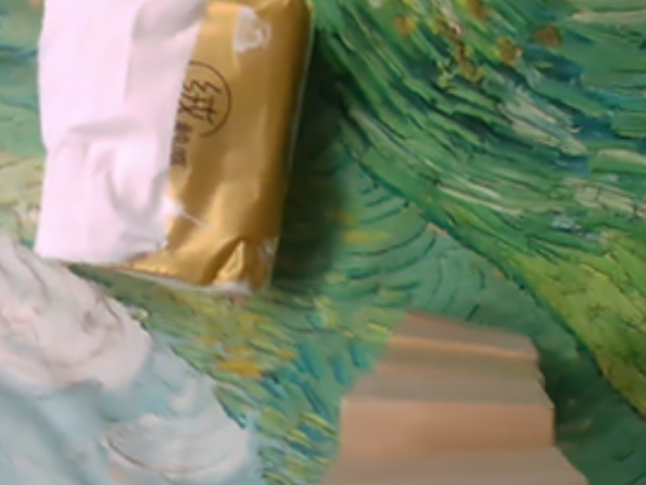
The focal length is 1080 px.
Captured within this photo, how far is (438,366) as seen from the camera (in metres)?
0.363

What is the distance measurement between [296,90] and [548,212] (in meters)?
0.136

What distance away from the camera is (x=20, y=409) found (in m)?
0.556

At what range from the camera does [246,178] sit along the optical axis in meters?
0.490

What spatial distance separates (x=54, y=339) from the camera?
555mm

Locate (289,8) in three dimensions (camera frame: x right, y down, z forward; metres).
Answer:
(-0.014, -0.103, 0.492)

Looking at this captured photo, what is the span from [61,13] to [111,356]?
6.50 inches

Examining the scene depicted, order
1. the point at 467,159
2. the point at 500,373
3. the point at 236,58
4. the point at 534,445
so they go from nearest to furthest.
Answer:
1. the point at 534,445
2. the point at 500,373
3. the point at 236,58
4. the point at 467,159

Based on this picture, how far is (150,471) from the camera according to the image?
54.8 centimetres

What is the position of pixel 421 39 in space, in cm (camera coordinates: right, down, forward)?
(4.9, -10.0, 53.7)

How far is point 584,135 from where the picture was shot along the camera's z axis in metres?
0.528

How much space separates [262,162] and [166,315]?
104 mm

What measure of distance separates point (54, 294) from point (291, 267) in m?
0.116

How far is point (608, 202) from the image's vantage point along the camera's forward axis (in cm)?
52.6

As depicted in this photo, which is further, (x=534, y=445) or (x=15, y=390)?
(x=15, y=390)

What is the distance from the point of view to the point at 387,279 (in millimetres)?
536

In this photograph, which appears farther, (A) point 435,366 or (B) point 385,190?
(B) point 385,190

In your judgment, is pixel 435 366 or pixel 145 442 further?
pixel 145 442

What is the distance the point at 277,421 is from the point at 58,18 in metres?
0.218

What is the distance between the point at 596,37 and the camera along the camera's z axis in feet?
1.732

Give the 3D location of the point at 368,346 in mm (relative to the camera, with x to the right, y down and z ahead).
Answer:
(22, 52, 537)

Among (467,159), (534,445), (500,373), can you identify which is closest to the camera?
(534,445)

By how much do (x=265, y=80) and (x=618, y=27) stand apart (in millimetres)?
177
